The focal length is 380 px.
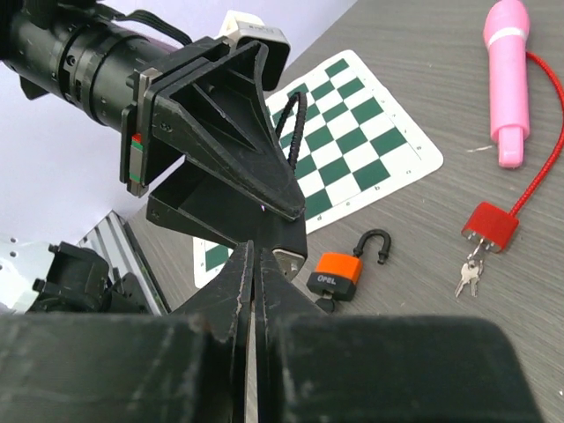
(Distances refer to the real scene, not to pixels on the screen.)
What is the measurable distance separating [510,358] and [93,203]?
775 mm

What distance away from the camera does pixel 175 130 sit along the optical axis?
17.0 centimetres

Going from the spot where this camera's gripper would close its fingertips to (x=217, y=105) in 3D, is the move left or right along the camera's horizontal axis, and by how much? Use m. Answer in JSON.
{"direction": "left", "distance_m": 0.023}

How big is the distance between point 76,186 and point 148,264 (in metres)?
0.238

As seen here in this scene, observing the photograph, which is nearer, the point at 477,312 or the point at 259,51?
the point at 259,51

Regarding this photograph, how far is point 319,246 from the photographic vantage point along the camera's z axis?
43.4 cm

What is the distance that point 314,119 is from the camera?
579 mm

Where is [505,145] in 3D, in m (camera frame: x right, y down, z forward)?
(0.208, -0.061, 0.366)

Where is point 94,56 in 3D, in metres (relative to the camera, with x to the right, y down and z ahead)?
(-0.102, -0.084, 0.201)

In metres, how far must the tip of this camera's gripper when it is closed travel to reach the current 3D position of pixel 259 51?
0.137

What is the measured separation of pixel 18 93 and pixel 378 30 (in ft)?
1.937

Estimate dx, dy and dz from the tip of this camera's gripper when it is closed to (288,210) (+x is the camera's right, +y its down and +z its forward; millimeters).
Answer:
(14, -18, 23)

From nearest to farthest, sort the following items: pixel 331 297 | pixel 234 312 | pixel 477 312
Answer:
1. pixel 234 312
2. pixel 477 312
3. pixel 331 297

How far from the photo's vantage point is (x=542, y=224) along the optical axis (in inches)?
13.05

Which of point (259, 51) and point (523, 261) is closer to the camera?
point (259, 51)

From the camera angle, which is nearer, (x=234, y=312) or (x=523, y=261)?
(x=234, y=312)

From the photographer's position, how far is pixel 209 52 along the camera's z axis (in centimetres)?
21.1

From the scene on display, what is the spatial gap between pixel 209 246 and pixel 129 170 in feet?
1.094

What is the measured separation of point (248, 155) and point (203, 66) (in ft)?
0.174

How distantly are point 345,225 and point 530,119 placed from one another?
0.214m

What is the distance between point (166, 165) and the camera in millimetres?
208

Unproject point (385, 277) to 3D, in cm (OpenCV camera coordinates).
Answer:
(9.9, 6.3, 37.1)

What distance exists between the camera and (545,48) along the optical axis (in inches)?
17.48

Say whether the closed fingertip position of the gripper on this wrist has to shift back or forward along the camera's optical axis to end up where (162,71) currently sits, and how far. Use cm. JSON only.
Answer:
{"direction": "forward", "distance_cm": 2.6}

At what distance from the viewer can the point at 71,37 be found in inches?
8.03

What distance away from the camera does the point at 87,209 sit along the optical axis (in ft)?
2.322

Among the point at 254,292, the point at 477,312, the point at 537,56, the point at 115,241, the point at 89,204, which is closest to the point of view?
the point at 254,292
